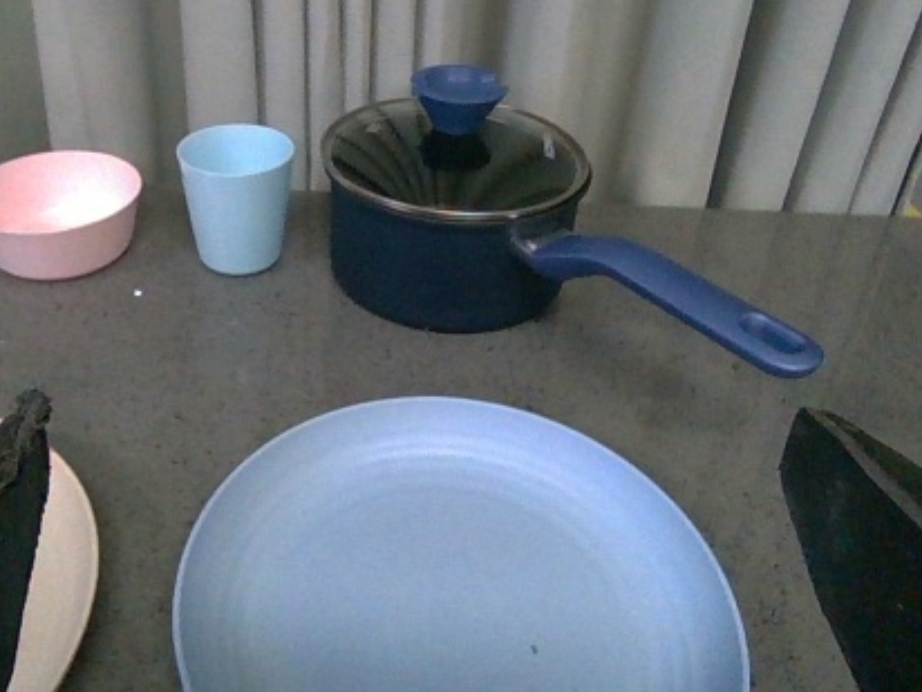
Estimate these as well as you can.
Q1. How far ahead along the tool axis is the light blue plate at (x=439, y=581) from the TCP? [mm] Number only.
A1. 184

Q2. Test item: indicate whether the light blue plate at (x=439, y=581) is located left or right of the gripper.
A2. right

